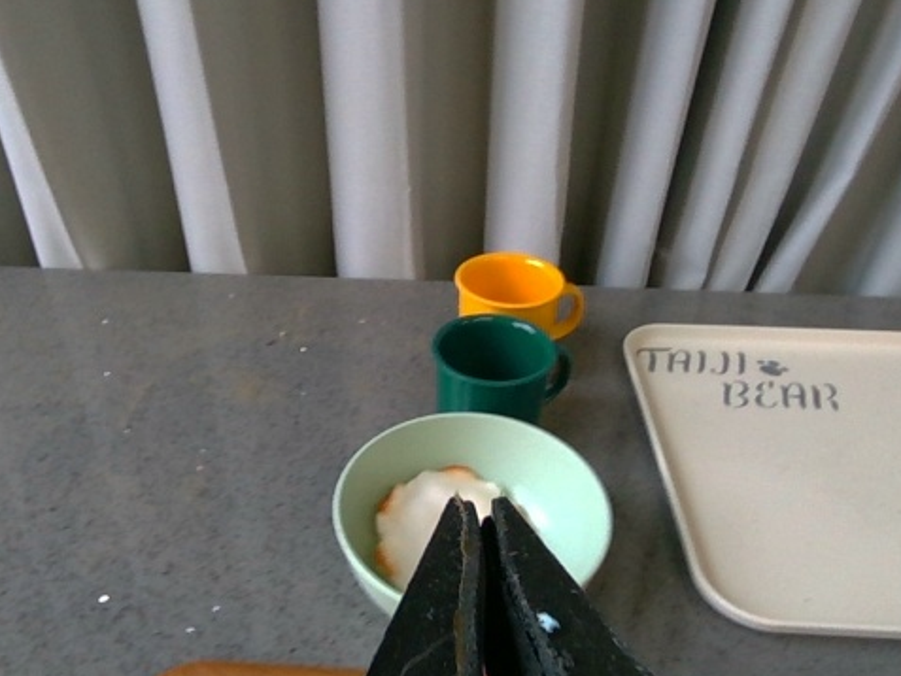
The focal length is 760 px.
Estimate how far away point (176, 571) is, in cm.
39.2
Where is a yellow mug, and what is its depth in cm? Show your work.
Position in the image: (518, 286)
Opposite edges: (456, 275), (583, 306)
Span in the image = sqrt((583 - 456)^2 + (306 - 275)^2) = 131 px
Actual span: about 9.9 cm
Distance from the camera = focal length * actual span / span in the image = 760 * 9.9 / 131 = 57.4 cm
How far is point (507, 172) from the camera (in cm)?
59.7
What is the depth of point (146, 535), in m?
0.41
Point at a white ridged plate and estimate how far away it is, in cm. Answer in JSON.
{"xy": [837, 461], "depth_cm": 47.0}
